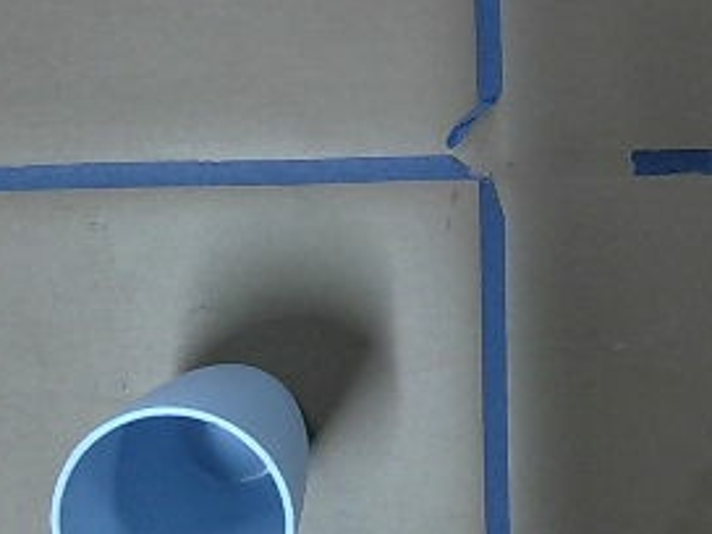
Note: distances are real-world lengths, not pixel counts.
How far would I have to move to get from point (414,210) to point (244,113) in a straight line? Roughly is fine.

approx. 3 inches

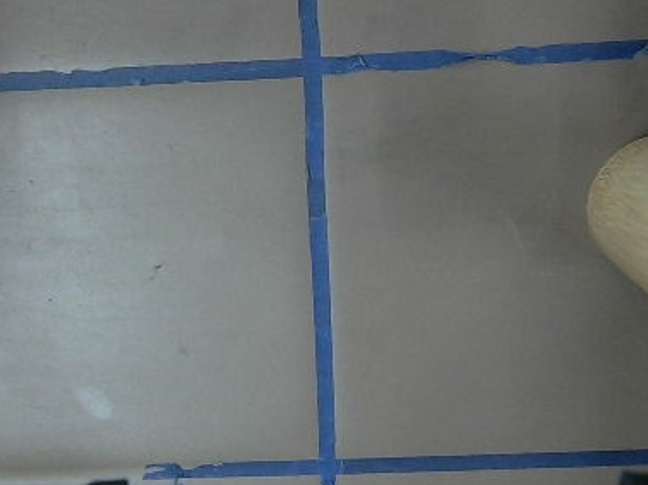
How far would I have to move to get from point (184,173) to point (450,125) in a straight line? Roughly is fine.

approx. 6 inches

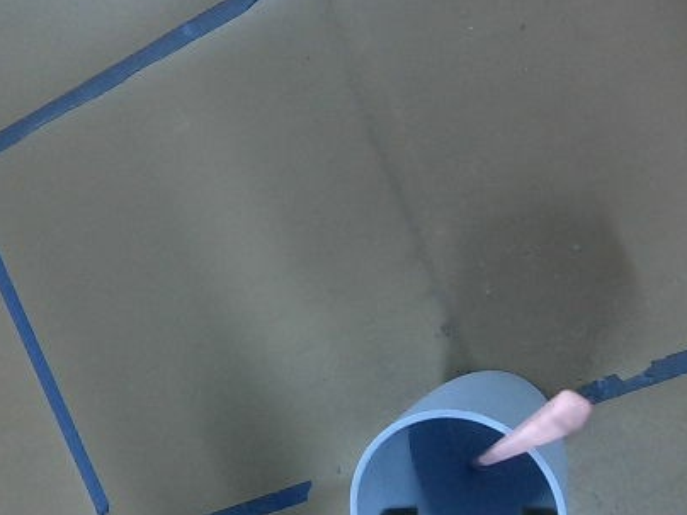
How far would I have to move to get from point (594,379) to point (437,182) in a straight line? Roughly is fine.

approx. 5 inches

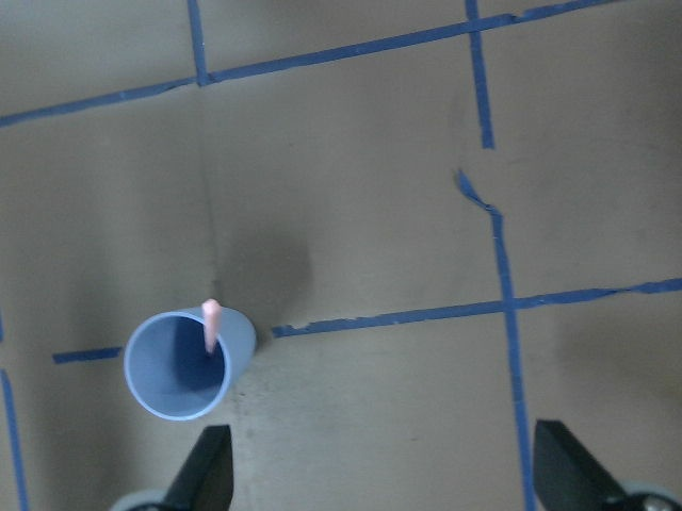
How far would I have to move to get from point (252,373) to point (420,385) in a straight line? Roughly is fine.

approx. 6 inches

